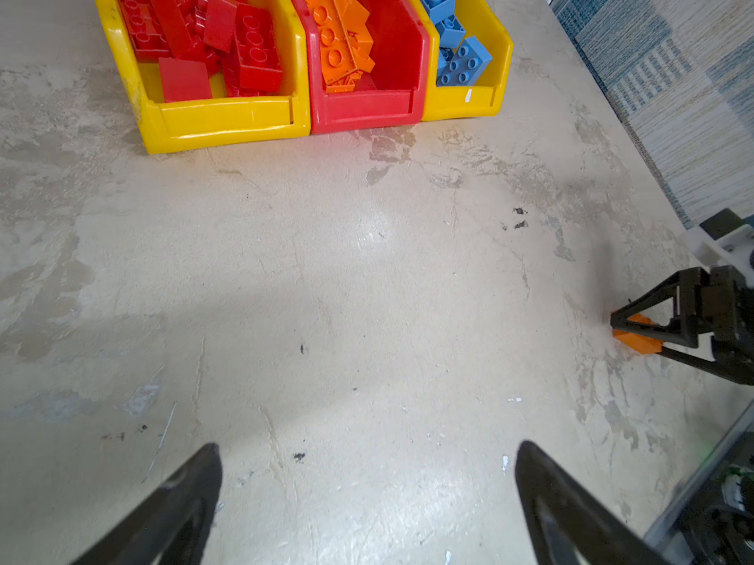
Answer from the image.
- How far is the blue lego seen at (472, 57) from me, looking through this camera? No need to be exact.
- 0.33 m
- How far must the fingertips go to be at the orange lego seen at (642, 345)? No need to be exact.
- 0.40 m
- Looking at the image, does the blue lego seen at (472, 57) sit to the right of the end effector?
- Yes
